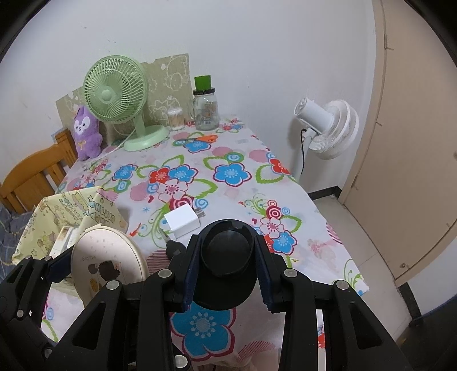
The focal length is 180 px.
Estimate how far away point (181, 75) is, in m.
0.524
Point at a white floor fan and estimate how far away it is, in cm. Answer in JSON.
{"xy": [328, 128], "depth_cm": 58.8}
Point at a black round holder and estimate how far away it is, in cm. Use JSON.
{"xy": [227, 265], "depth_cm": 10.9}
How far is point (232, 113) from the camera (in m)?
0.681
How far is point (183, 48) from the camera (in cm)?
45.3
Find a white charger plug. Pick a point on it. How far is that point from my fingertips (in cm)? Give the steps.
Where the fingertips would meet: pixel (228, 244), depth: about 12.9 cm
White charger plug: pixel (183, 221), depth: about 25.7 cm
Forward = object depth - fingertip depth = 25.7 - 12.9 = 12.8 cm
Right of the fingertips: about -6.7 cm
Down from the fingertips: about 0.3 cm
Total distance = sqrt(forward^2 + right^2 + down^2) = sqrt(12.8^2 + (-6.7)^2 + 0.3^2) = 14.5 cm
